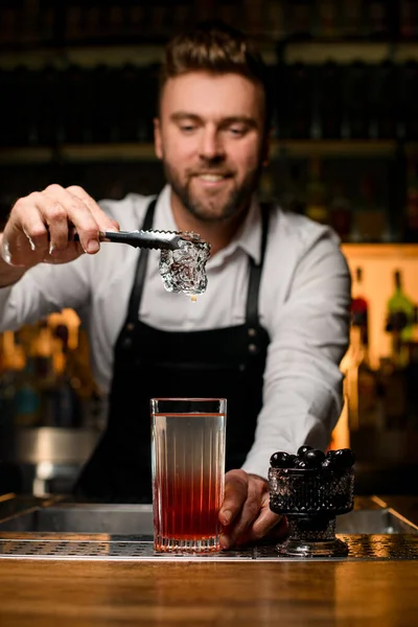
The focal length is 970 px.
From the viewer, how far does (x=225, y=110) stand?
2.03 metres

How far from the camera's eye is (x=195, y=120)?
2047mm

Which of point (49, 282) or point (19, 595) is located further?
point (49, 282)

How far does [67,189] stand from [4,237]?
187 millimetres

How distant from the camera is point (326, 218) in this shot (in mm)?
3604

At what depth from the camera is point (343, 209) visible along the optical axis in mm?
3666

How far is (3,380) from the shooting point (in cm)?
364

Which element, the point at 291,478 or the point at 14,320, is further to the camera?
the point at 14,320

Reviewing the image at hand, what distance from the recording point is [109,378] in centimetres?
233

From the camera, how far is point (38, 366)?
11.9 feet

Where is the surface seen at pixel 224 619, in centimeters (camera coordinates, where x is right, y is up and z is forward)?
(1, -27, 84)

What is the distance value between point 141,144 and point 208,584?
2.82 meters

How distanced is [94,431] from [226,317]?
47.3 inches

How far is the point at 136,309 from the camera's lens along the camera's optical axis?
222 cm

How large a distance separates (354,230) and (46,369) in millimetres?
1265

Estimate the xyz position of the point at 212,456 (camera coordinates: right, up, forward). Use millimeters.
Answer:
(5, -178, 1212)

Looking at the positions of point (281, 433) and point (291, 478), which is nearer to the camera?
point (291, 478)

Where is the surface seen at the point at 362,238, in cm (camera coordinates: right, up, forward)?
(57, 28, 359)

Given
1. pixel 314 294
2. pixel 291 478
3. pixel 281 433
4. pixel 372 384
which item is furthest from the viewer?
pixel 372 384

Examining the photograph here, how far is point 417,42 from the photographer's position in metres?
3.56

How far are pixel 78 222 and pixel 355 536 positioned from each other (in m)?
0.58

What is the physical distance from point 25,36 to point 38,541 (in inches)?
113

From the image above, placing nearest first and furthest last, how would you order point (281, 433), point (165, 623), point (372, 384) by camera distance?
point (165, 623), point (281, 433), point (372, 384)
